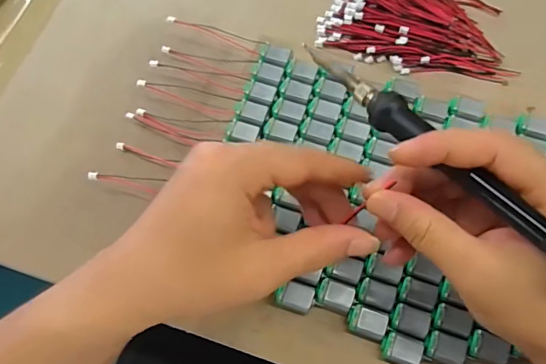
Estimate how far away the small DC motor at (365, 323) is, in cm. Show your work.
Edge pixels: (347, 315), (386, 330)
Actual span ≈ 3.0 cm
Span in the image = √((386 − 347)² + (330 − 315)²) = 42 px
Focal length ≈ 450 px
Distance = focal length × actual span / span in the image = 450 × 3.0 / 42 = 32.1 cm
